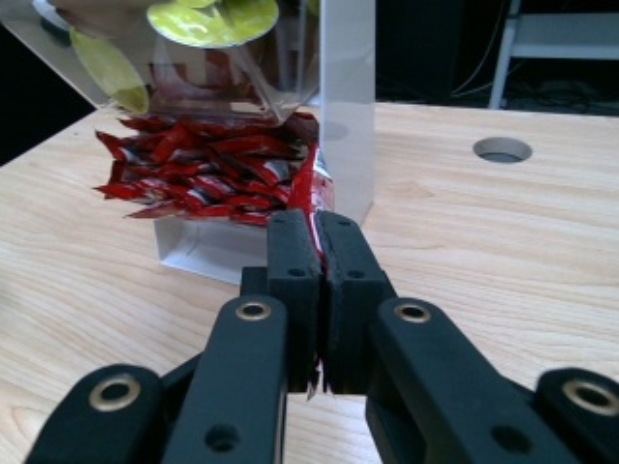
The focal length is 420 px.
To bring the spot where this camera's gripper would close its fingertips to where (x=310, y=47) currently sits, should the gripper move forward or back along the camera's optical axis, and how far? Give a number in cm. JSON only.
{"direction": "forward", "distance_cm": 9.9}

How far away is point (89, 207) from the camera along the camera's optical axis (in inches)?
15.94

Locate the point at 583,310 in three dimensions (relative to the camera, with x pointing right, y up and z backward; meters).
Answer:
(0.162, -0.047, -0.262)

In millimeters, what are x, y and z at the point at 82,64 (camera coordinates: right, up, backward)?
(-114, 84, -202)

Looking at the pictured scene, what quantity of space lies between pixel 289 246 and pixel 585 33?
1868 millimetres

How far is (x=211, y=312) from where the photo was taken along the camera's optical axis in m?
0.286

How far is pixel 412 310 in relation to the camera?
0.249 ft

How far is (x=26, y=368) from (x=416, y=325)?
291 millimetres

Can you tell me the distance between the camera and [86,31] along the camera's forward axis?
7.01 inches

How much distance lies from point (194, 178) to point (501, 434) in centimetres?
20.0

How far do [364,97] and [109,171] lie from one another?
31.8 centimetres

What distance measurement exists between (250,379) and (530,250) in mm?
295

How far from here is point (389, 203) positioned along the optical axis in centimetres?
36.0

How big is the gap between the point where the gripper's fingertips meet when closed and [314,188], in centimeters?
4.7

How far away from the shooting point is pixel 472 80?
1.871m

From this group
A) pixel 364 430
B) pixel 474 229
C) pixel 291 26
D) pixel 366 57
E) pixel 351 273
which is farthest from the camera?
pixel 474 229

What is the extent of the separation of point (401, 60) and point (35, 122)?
1.299 m

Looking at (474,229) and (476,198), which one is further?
(476,198)

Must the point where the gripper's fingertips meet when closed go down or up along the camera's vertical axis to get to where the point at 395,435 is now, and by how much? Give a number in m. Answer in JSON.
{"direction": "down", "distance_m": 0.027}

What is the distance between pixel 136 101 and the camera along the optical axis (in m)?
0.218

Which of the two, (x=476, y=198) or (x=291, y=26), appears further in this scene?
(x=476, y=198)

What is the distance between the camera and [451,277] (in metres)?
0.290

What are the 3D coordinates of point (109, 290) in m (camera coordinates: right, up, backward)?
(-0.154, -0.046, -0.311)

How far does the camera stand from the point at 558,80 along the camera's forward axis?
1952 mm

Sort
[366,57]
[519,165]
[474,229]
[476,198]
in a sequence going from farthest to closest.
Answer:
[519,165] > [476,198] > [474,229] > [366,57]

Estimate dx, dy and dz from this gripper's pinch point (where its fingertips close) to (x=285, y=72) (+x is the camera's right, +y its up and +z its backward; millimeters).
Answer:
(-11, 81, -82)
